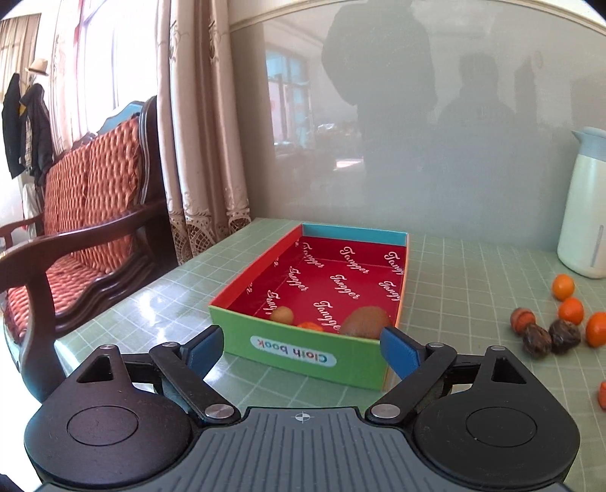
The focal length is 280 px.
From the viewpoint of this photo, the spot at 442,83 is 429 mm away.
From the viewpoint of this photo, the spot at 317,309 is 334 mm away.
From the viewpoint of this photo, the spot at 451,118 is 453 mm away.
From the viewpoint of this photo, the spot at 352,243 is 428 mm away.
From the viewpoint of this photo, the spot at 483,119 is 421 mm away.
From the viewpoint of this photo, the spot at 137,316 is 330 mm away.
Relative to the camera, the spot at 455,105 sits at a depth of 437 mm.
